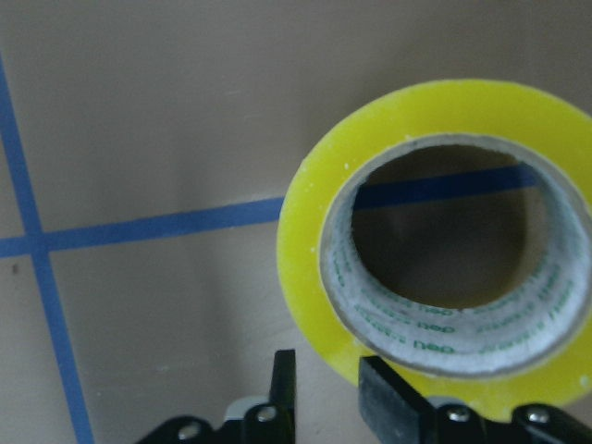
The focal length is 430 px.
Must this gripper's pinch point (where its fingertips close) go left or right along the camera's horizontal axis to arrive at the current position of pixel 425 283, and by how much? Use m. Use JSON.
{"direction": "right", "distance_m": 0.045}

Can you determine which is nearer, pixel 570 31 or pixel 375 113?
pixel 375 113

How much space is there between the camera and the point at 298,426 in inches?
8.31

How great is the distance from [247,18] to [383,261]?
122 millimetres

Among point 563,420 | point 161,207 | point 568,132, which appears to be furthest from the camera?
point 161,207

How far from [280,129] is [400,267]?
3.24 inches

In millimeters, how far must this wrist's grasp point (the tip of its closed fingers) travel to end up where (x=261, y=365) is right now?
59

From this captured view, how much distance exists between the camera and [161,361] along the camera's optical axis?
0.708ft

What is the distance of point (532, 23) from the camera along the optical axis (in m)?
0.171

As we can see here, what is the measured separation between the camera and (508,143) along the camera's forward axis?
5.19 inches

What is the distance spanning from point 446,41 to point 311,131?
6.7cm

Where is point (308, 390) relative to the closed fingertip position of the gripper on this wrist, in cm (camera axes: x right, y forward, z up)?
(-0.7, 4.8, -2.3)

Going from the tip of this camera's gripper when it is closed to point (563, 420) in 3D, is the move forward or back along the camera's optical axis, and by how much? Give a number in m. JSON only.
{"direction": "back", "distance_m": 0.054}

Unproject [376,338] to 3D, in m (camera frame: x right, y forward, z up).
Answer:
(0.028, 0.160, -0.045)

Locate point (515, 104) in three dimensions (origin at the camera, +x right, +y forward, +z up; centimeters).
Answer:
(6.5, 12.9, 3.5)

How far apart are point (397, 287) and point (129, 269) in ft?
0.424

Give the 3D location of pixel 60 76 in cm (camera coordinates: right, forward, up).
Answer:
(-11.3, 20.0, 6.7)

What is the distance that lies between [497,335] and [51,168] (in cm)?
21.4

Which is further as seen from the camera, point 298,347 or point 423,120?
point 298,347

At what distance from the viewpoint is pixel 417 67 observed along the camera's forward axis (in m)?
0.179

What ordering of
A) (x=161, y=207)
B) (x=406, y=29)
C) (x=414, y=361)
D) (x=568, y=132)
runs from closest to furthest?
1. (x=568, y=132)
2. (x=414, y=361)
3. (x=406, y=29)
4. (x=161, y=207)

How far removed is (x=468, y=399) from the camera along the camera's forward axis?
0.489 ft

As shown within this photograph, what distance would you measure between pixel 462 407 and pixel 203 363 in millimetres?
136

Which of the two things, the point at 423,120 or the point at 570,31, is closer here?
the point at 423,120

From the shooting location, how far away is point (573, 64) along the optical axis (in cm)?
17.1

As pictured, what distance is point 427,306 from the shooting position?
0.191m

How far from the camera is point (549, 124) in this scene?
128 millimetres
